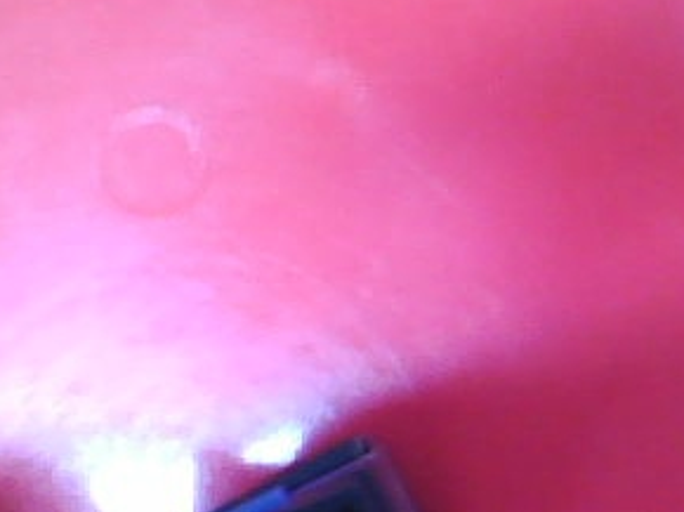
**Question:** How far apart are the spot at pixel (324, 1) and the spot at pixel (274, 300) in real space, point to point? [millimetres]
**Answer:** They're about 44 mm apart.

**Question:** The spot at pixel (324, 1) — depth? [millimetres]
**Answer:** Roughly 171 mm from the viewpoint.

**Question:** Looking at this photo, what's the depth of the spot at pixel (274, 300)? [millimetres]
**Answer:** Approximately 169 mm.

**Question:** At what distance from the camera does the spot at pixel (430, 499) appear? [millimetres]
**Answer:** I'd estimate 165 mm.

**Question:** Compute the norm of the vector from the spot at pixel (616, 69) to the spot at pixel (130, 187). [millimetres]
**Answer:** That's roughly 72 mm.

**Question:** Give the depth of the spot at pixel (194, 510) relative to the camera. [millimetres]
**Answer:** Somewhere near 167 mm.

